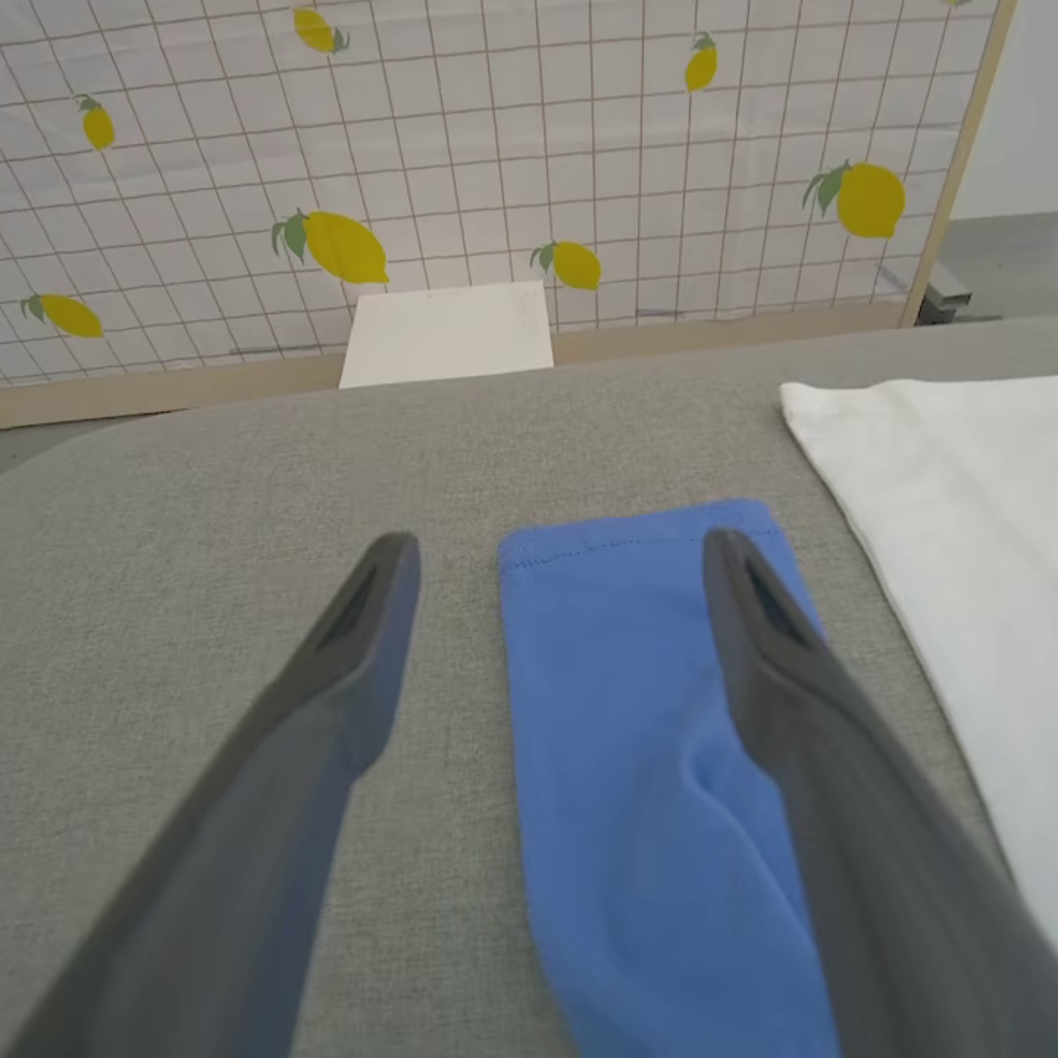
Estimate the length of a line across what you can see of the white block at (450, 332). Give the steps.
Actual span ≈ 21.5 cm
Edge pixels: (349, 342), (548, 323)
Apparent span = sqrt((548 - 349)^2 + (342 - 323)^2) = 200 px
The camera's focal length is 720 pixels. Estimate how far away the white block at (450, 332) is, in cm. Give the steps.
Depth = focal length * actual span / apparent span = 720 * 21.5 / 200 = 77.4 cm
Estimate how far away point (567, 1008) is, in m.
0.17
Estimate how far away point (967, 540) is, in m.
0.25
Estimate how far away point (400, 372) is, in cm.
72.2
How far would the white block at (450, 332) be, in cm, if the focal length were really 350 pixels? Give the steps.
Depth = focal length * actual span / apparent span = 350 * 21.5 / 200 = 37.6 cm
